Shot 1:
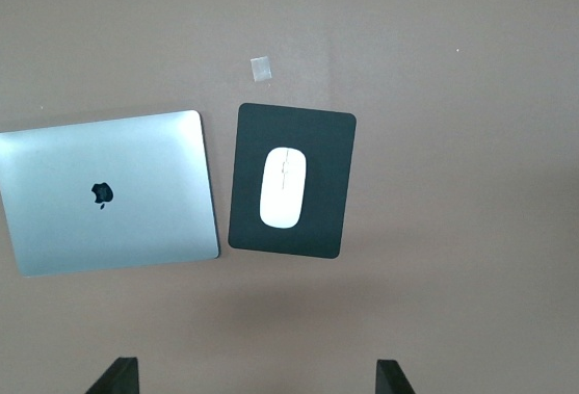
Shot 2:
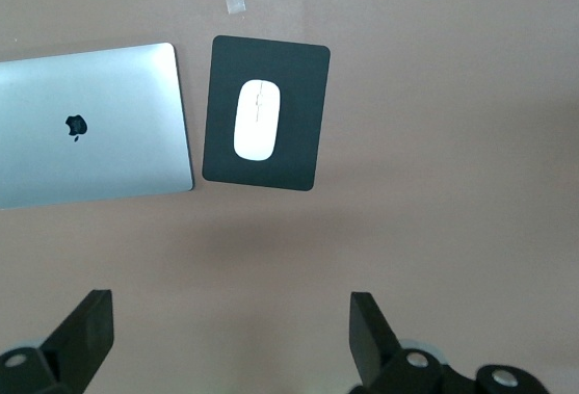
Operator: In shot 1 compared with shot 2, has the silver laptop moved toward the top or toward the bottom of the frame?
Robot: toward the bottom
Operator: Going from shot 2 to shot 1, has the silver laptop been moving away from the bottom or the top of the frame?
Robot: the top
